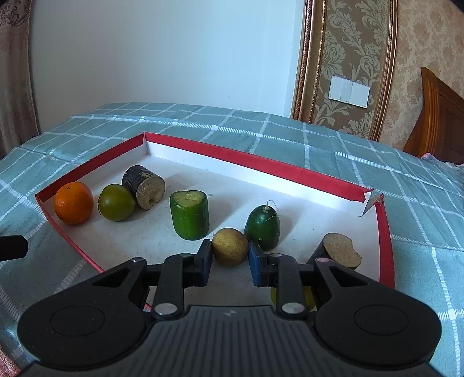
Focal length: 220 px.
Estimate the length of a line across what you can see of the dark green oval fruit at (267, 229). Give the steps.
Actual size ~ 3.0 cm
Edge pixels: (248, 216), (279, 237)
Size in the image = sqrt((279 - 248)**2 + (237 - 216)**2) = 37 px
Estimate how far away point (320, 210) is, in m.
0.219
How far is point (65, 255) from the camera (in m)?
0.147
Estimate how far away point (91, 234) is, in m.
0.169
